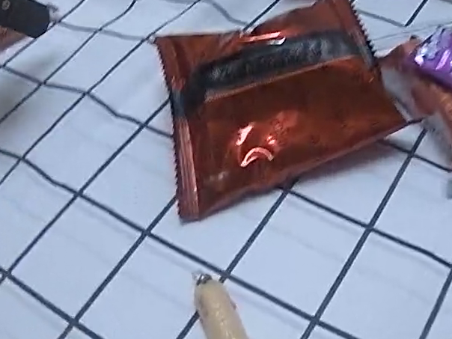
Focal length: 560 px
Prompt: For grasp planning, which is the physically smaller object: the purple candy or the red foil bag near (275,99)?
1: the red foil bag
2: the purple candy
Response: 2

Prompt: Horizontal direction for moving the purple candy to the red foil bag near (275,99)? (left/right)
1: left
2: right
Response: 1

